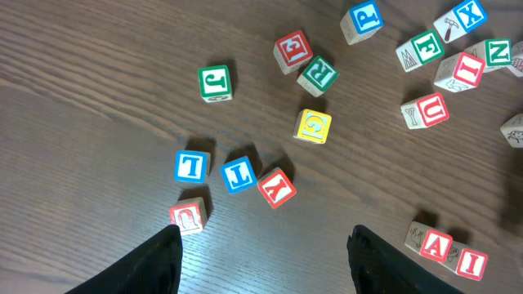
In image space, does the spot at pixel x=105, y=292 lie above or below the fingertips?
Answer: Below.
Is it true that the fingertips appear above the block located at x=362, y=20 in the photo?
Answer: No.
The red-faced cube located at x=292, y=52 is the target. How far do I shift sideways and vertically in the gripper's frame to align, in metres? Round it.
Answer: 0.03 m right, 0.04 m up.
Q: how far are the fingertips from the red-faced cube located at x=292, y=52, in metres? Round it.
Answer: Roughly 0.22 m.
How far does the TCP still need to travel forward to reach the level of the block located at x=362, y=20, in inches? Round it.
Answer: Roughly 9 in.
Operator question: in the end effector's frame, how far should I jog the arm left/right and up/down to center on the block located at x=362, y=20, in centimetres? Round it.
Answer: 10 cm right, 7 cm up.
